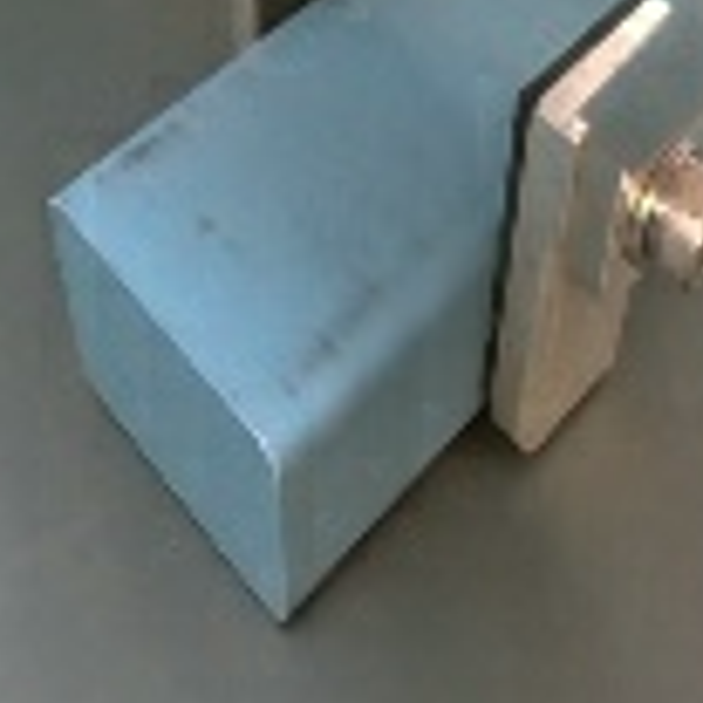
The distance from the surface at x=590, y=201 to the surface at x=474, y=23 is four centimetres.
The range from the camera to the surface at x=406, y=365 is thirteen centimetres.
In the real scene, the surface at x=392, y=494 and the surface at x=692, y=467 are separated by four centimetres, point to point.
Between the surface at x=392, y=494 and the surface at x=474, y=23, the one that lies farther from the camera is the surface at x=474, y=23.
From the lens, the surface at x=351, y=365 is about twelve centimetres away.
